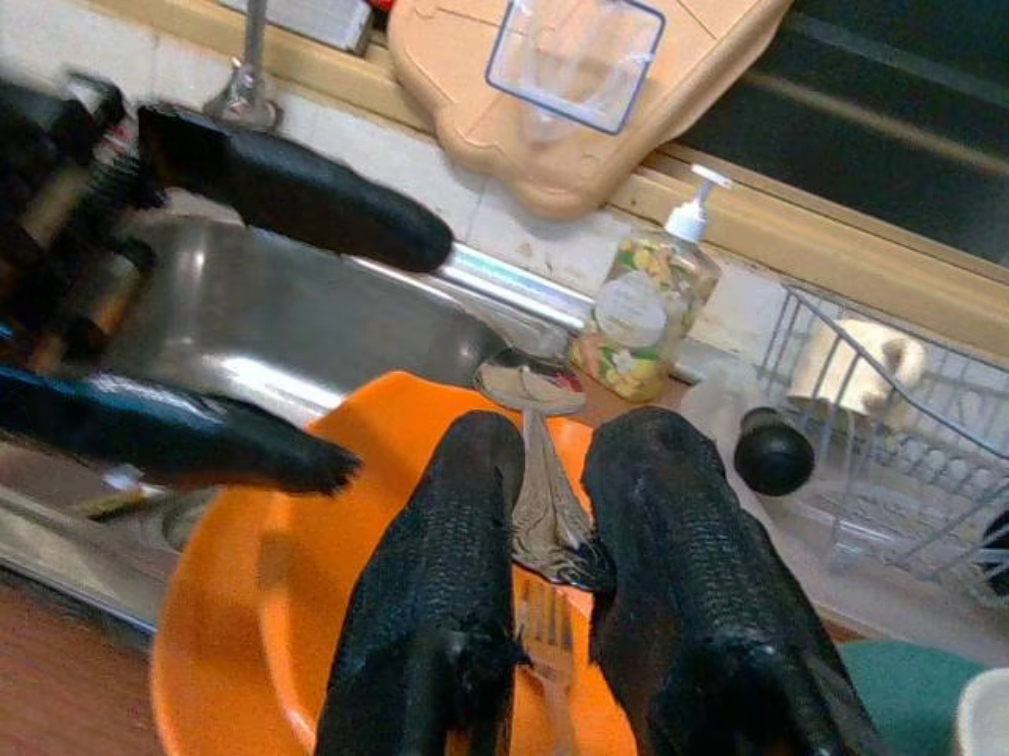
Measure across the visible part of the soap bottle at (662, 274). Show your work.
Real size ≈ 17.7 cm
Edge pixels: (607, 386), (714, 171)
Apparent size = √((714 − 607)² + (386 − 171)²) = 240 px
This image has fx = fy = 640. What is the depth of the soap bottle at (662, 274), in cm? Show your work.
Depth = focal length × real size / apparent size = 640 × 17.7 / 240 = 47.2 cm
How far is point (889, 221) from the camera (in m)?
0.611
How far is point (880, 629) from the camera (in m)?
0.324
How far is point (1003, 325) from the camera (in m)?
0.558
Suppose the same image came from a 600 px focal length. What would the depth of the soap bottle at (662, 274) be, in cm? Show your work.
Depth = focal length × real size / apparent size = 600 × 17.7 / 240 = 44.2 cm
